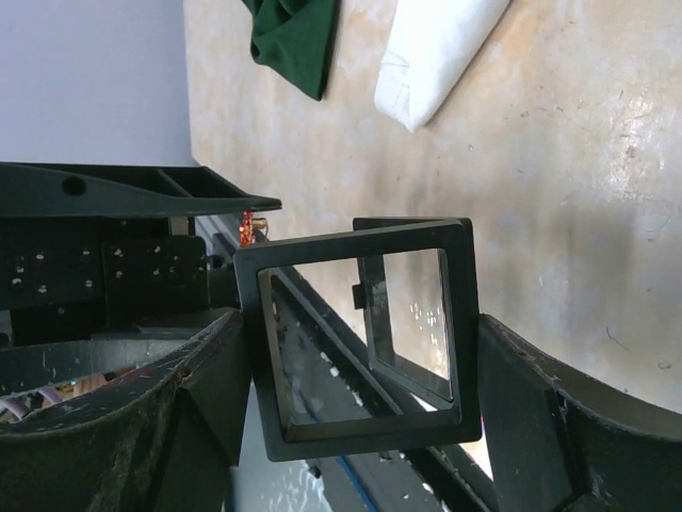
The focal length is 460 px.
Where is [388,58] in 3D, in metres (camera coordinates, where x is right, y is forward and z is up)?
(0.022, 0.209, 0.090)

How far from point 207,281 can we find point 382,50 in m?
0.150

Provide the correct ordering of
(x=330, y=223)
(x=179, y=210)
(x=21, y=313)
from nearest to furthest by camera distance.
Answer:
(x=179, y=210), (x=21, y=313), (x=330, y=223)

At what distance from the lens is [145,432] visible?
0.252ft

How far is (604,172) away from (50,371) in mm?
223

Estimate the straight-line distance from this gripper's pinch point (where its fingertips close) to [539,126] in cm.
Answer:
8.9

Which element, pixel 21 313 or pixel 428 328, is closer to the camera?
pixel 428 328

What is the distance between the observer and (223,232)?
55.4 cm

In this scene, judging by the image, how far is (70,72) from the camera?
23.92 inches

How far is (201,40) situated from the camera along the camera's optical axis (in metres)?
0.525

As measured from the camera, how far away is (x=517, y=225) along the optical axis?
0.166 m

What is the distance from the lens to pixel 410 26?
0.189 m

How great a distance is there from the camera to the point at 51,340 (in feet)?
0.720

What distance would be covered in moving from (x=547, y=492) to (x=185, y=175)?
0.201 meters

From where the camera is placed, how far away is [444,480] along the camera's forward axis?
239mm

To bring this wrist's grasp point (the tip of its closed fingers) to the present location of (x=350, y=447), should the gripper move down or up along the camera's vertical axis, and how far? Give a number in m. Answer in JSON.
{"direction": "down", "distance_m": 0.039}

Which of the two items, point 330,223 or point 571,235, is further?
point 330,223

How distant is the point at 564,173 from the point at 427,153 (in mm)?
72

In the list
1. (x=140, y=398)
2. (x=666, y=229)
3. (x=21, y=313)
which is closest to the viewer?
(x=140, y=398)

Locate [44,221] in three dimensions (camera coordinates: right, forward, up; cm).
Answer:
(-12.8, 20.8, 1.5)

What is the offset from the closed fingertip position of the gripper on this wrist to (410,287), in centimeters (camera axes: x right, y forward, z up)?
(1.5, 0.1, 1.1)

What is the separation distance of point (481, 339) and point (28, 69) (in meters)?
0.668

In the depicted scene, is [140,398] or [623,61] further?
[623,61]

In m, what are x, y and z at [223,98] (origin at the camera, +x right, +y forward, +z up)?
(-0.120, 0.485, 0.162)

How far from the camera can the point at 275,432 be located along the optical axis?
14.5 cm

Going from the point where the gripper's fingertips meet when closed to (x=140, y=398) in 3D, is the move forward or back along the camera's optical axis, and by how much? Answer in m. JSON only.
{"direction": "back", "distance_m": 0.066}
